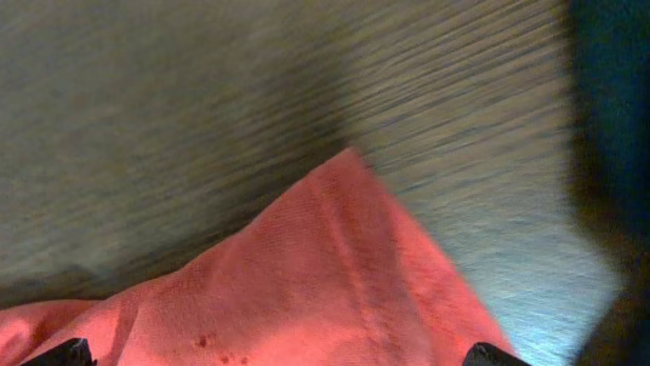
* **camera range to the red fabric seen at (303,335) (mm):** 112
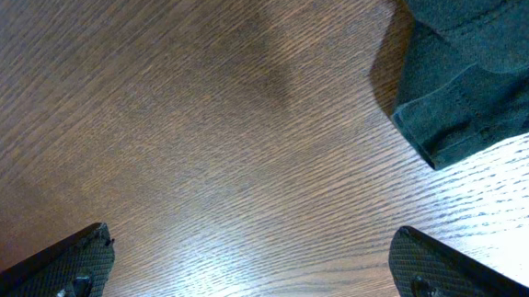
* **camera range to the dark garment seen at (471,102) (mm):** 123
